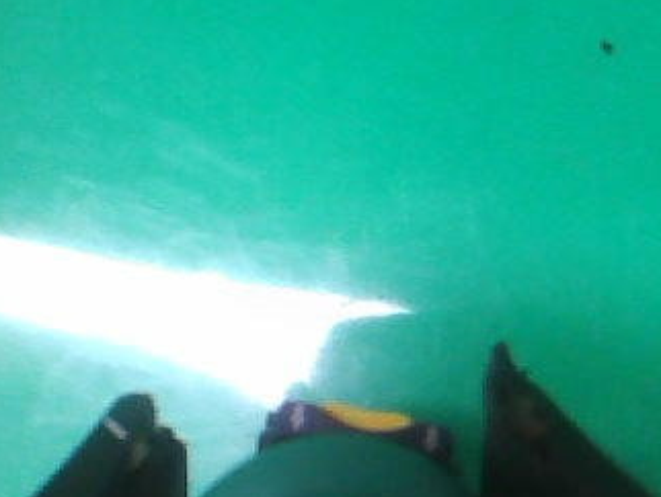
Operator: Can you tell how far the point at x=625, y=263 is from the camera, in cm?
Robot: Approx. 18.5 cm.
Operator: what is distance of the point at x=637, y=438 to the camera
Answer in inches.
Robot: Approx. 7.2 in.
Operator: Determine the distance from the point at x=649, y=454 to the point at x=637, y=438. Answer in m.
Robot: Approx. 0.003 m.
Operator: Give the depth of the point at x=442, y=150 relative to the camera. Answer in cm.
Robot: Approx. 19.1 cm.
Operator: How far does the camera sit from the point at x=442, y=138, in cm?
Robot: Approx. 19.1 cm.
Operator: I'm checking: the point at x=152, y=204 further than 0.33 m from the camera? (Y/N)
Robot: N.
